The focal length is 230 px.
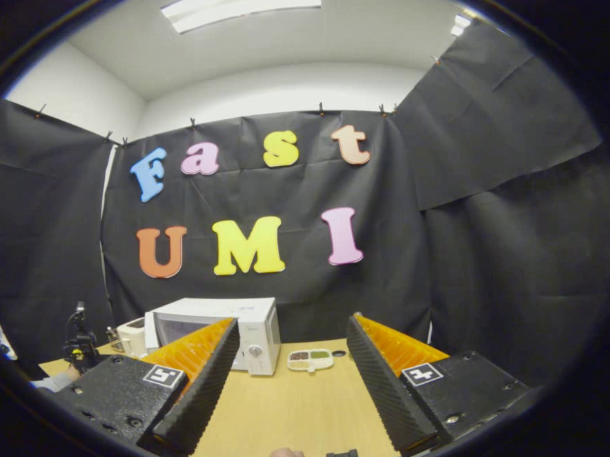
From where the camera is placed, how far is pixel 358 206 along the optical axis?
41.52 inches

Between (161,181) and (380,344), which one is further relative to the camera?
(161,181)

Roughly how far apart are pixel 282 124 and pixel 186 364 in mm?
1295

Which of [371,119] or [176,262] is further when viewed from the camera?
[371,119]

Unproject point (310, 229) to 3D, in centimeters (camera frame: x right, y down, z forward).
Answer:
(2.5, 0.4, 104.7)

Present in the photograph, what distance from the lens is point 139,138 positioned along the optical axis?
104.2 cm

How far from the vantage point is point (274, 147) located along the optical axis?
3.661ft

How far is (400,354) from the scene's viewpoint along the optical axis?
98 millimetres

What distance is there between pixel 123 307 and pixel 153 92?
89.32 inches

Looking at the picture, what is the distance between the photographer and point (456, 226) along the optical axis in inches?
31.81

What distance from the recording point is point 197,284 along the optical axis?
963 mm

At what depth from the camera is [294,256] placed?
102.1cm

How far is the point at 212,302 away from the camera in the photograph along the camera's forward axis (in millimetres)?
780

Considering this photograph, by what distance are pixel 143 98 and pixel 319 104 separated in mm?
1907

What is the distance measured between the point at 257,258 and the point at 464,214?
965mm

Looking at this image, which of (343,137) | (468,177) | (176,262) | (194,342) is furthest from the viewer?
(343,137)

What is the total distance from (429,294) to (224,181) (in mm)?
1277

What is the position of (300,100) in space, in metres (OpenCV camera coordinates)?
(-0.008, -0.999, 1.278)

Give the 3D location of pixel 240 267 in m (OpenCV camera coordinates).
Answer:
(-0.303, 0.212, 0.997)

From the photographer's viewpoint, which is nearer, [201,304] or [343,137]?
[201,304]

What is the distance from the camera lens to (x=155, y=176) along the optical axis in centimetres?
103.5

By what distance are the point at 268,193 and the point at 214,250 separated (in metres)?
0.419

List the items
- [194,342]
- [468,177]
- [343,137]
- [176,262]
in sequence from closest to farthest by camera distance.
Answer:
[194,342]
[468,177]
[176,262]
[343,137]
